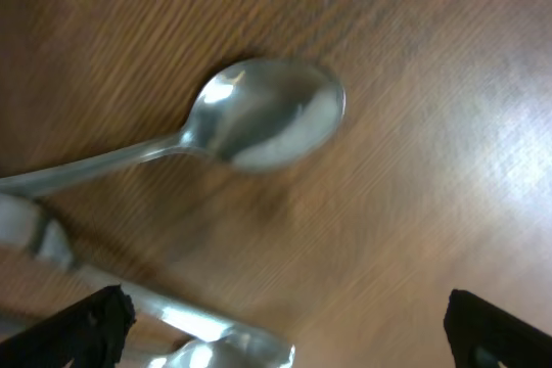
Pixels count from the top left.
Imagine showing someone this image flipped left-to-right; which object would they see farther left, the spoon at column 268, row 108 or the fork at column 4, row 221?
The spoon
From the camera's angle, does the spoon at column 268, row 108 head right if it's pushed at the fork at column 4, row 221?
No
